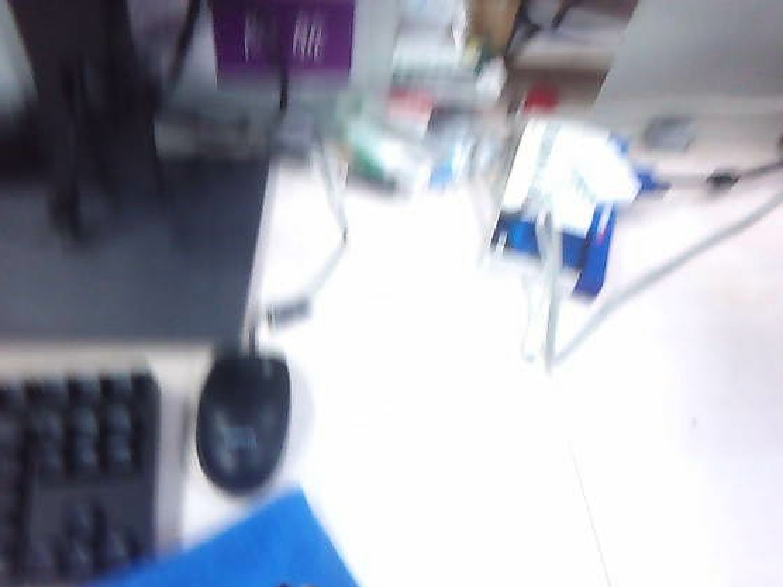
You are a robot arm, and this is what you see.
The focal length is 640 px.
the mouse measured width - 58 mm
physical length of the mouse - 98 mm
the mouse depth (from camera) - 405 mm
